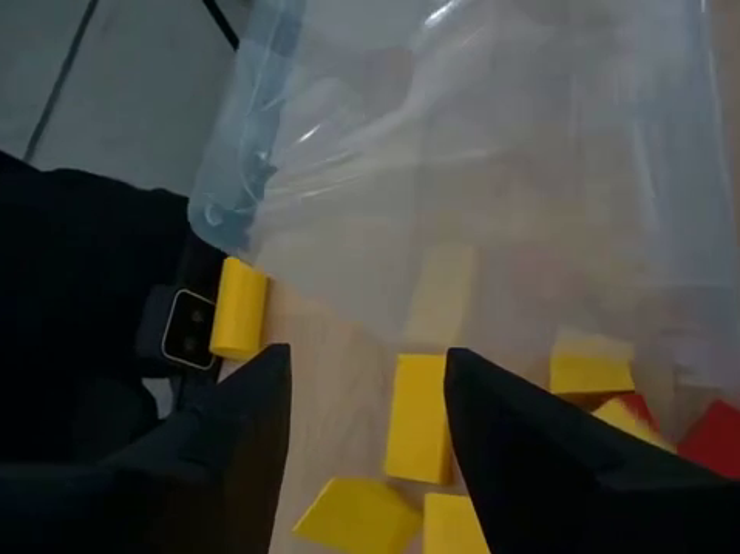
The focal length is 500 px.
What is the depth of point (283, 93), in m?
0.40
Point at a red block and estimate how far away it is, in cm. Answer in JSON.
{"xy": [731, 445], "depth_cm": 16.4}
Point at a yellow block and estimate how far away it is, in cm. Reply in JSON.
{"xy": [417, 452], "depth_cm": 23.6}
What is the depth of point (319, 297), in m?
0.31
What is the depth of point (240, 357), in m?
0.32
